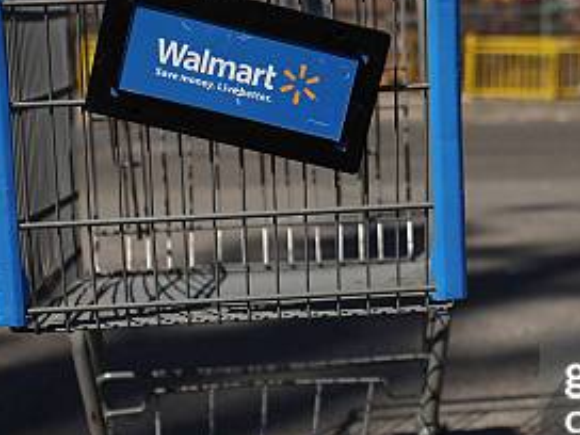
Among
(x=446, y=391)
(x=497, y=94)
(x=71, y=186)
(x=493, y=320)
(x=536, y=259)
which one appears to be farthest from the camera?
(x=497, y=94)

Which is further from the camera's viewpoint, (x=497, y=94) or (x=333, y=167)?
(x=497, y=94)

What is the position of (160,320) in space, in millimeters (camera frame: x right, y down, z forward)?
(-270, 218, 3088)

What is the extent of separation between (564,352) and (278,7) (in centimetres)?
339

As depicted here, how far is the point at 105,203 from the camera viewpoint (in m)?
7.96

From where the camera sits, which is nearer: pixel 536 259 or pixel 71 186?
pixel 71 186

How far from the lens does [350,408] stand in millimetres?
5195

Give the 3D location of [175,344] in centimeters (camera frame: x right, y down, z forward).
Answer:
(-49, 55, 635)

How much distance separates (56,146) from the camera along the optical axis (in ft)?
11.2

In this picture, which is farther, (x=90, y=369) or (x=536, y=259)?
(x=536, y=259)

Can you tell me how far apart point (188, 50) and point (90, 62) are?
0.23 m

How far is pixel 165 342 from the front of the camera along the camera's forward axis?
641cm

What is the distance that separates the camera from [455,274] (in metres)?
2.95

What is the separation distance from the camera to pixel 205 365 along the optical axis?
594 centimetres

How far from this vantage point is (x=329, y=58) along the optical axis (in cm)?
291

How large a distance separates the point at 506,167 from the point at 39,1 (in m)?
10.8

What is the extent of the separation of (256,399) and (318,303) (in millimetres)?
2275

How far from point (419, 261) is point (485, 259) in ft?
16.1

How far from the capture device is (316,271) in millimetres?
3432

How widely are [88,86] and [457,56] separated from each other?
729 millimetres

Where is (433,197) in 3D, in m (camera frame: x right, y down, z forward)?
(0.29, -0.04, 2.93)

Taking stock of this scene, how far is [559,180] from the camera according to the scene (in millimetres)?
12104

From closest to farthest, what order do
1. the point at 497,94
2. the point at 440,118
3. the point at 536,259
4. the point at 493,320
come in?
the point at 440,118
the point at 493,320
the point at 536,259
the point at 497,94
